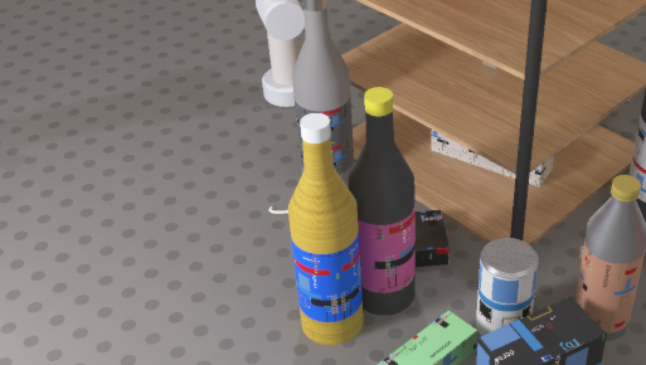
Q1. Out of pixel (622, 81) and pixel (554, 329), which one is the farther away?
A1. Pixel (622, 81).

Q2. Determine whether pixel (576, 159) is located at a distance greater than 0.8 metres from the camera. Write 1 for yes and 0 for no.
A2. 1

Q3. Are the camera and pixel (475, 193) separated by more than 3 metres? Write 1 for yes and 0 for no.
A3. 0

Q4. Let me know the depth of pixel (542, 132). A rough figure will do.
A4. Around 1.2 metres.

